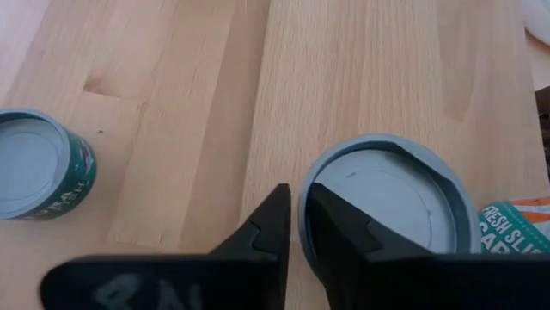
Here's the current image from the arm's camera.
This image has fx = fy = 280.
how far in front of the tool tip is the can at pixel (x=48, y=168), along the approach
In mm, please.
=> Approximately 51 mm
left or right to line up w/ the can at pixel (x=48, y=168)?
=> Left
